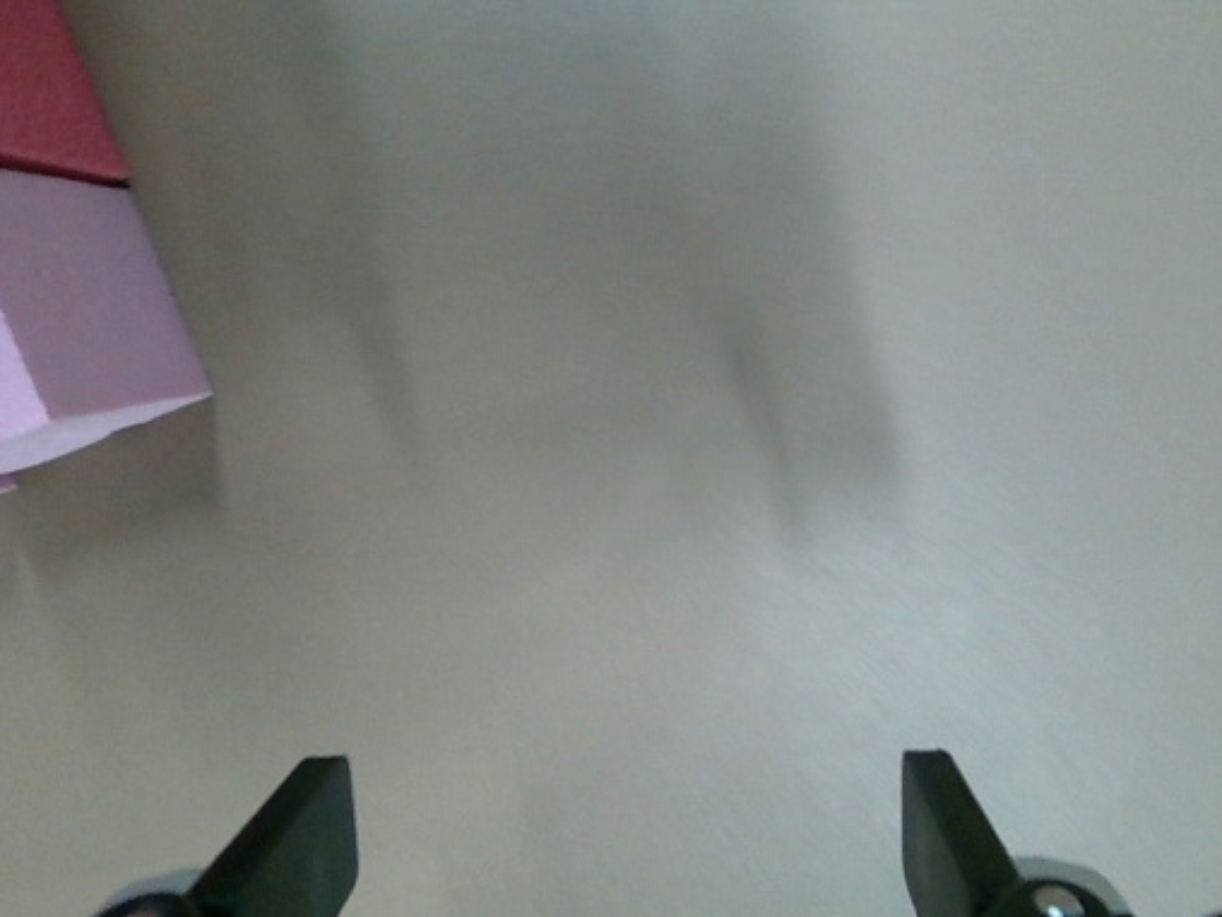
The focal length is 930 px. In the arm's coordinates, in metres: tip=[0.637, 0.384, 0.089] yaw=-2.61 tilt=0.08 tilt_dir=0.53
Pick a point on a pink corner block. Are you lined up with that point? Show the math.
Pink corner block: at (25, 326)
Where the gripper would land: (675, 606)
Offset right in the picture ≈ -0.134 m
Offset up in the picture ≈ 0.078 m
Picture right, in the arm's axes = (cos(yaw), sin(yaw)) = (cos(-2.61), sin(-2.61)) = (-0.862, -0.507)
Picture up, in the arm's axes = (-sin(yaw), cos(yaw)) = (0.507, -0.862)
Move = offset right × picture right + offset up × picture up = -0.134 × (-0.862, -0.507) + 0.078 × (0.507, -0.862) = (0.155, 0.001) m
Goal = tip + move = (0.637, 0.384) + (0.155, 0.001) = (0.792, 0.385) m
Length of the move = √(0.155² + 0.001²) = 0.155 m
Lined up (within 0.02 m)? 0.155 ≥ 0.02, so no
